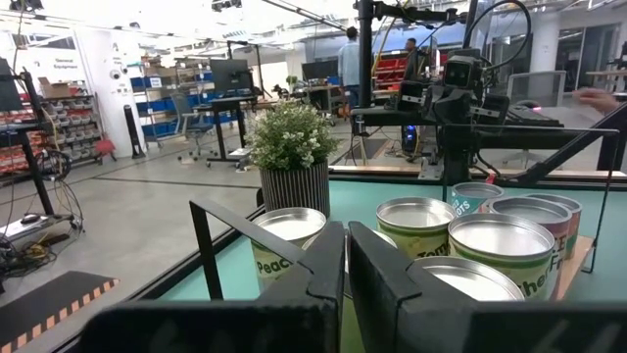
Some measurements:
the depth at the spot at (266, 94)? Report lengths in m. ~5.232 metres
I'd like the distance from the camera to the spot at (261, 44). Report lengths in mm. ~5258 millimetres
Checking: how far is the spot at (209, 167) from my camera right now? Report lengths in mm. ~4658 millimetres
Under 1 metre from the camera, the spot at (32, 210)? No
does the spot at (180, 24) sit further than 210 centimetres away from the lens Yes
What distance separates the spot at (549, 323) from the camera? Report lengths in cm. ~3.5 centimetres
